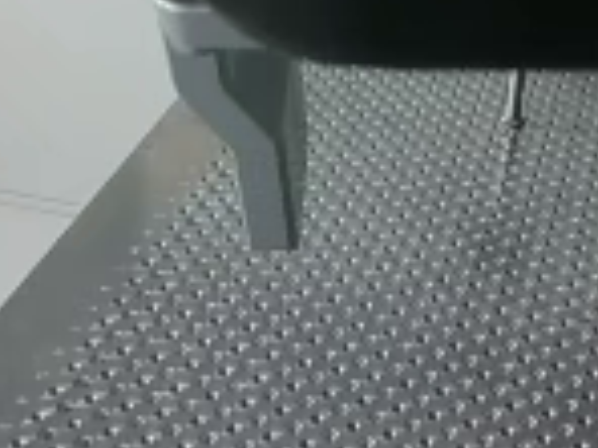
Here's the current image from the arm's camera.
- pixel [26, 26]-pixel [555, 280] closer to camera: pixel [555, 280]
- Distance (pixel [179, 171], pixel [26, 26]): 116.0 cm
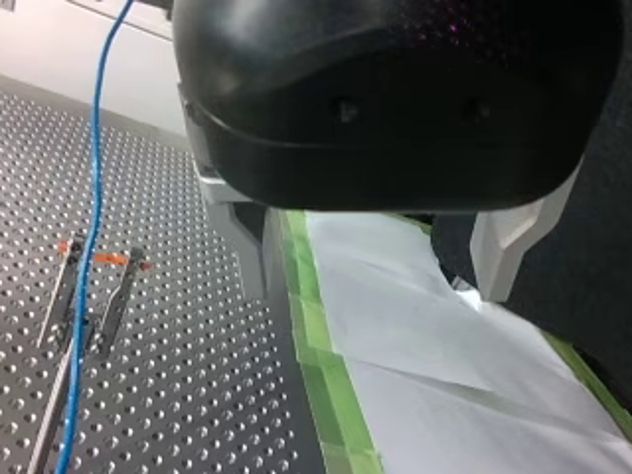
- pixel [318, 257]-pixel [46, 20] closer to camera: pixel [318, 257]
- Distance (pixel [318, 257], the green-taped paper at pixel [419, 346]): 17.0 cm
